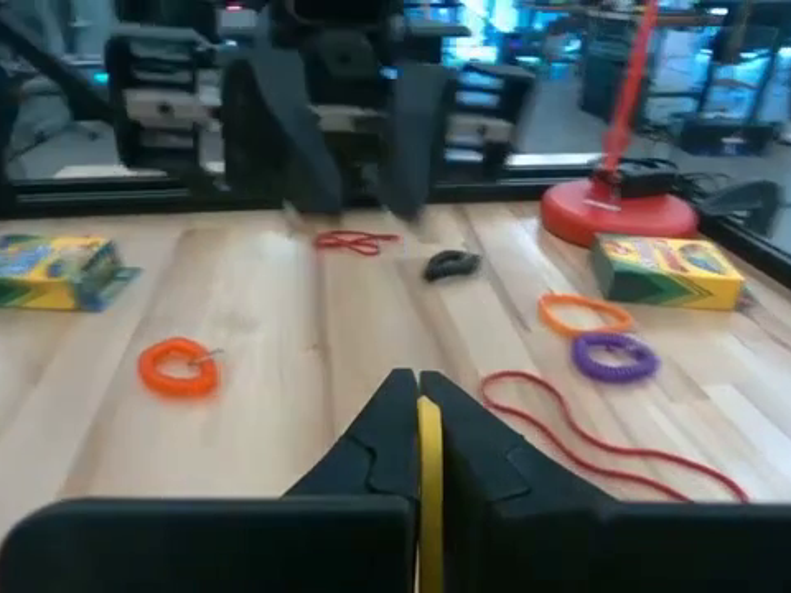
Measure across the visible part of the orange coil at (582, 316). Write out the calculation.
Actual size ≈ 6.9 cm
Edge pixels: (540, 313), (632, 320)
Size in the image = sqrt((632 - 540)^2 + (320 - 313)^2) = 92 px
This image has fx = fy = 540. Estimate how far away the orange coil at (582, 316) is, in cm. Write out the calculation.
Depth = focal length * actual size / size in the image = 540 * 6.9 / 92 = 40.5 cm
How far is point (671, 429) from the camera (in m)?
0.30
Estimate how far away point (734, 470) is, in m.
0.28
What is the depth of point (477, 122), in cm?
24.8
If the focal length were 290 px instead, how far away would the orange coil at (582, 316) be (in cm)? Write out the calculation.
Depth = focal length * actual size / size in the image = 290 * 6.9 / 92 = 21.8 cm
